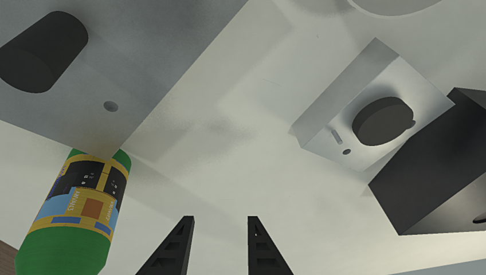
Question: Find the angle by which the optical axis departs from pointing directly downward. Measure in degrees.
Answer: 44

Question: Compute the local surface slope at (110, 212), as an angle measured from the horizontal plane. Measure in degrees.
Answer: 90

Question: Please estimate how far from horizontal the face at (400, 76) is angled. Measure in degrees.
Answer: 0

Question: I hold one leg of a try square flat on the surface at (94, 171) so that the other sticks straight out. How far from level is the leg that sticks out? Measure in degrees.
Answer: 0

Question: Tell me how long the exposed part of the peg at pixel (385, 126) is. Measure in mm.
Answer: 11

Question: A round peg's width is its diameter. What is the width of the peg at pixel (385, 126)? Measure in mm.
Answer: 45

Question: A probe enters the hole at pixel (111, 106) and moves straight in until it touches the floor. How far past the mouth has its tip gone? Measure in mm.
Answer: 5

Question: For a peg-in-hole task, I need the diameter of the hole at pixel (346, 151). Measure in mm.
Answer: 8

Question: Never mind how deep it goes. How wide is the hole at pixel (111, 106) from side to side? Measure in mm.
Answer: 9

